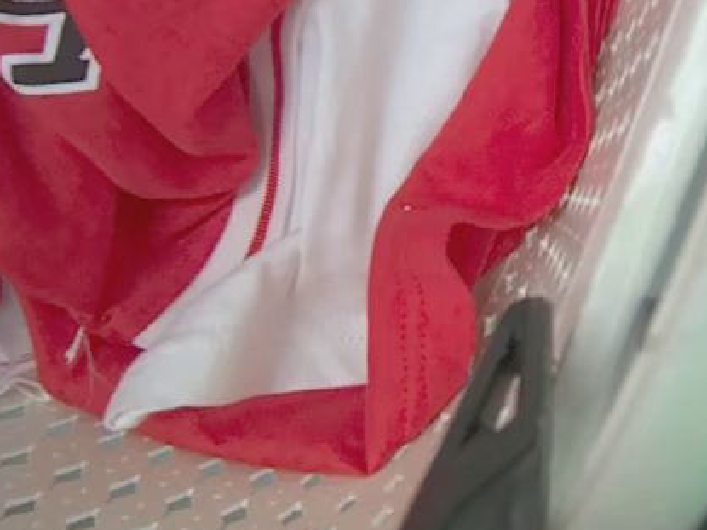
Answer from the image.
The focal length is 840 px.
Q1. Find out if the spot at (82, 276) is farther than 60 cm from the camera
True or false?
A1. false

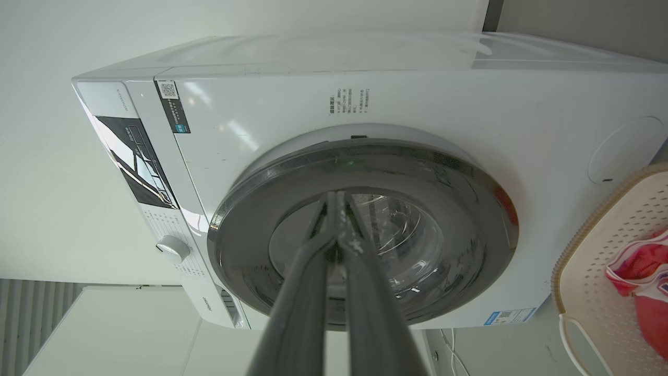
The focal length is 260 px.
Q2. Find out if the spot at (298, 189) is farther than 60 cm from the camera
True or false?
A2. false

